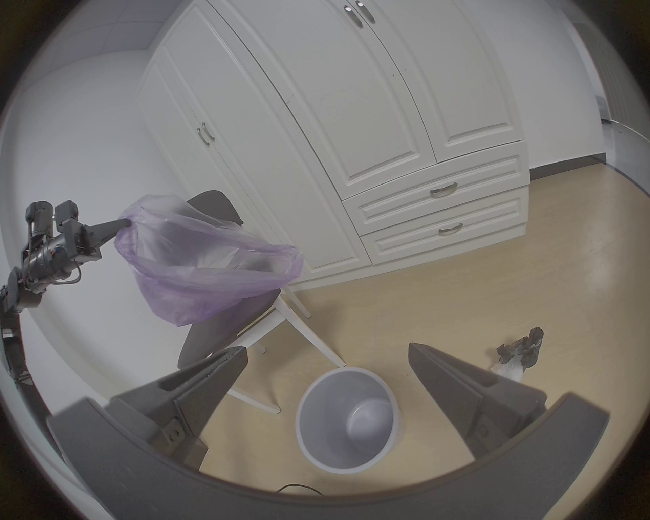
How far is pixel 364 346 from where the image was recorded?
64.7 centimetres

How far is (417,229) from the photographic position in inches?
27.62

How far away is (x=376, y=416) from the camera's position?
41.3cm

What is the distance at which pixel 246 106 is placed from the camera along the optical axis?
20.68 inches

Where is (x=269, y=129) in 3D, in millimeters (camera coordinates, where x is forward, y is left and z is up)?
(580, 219, 520)

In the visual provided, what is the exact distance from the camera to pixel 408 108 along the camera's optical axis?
434mm

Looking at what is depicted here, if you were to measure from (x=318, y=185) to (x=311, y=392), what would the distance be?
2.330 feet

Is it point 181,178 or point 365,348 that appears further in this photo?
point 181,178

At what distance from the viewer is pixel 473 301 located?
0.525 metres

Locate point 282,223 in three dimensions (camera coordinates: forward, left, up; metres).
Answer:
(0.859, 0.211, 0.185)

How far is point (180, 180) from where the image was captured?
2.697 feet

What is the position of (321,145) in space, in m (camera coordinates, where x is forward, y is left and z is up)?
(0.587, 0.011, 0.432)

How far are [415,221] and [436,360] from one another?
0.729 m

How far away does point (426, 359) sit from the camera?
7.2 cm

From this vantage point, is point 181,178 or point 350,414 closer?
point 350,414

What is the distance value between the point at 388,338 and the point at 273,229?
742 mm

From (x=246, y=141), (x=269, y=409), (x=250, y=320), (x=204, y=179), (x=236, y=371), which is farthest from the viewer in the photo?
(x=204, y=179)

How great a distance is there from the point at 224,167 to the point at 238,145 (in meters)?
0.144

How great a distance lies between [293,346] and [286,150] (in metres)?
0.895

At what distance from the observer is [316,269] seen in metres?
1.005

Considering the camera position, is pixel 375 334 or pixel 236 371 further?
pixel 375 334

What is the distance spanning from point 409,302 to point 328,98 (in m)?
0.844

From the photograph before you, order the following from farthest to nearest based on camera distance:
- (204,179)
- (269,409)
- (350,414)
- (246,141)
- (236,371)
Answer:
(204,179), (246,141), (269,409), (350,414), (236,371)
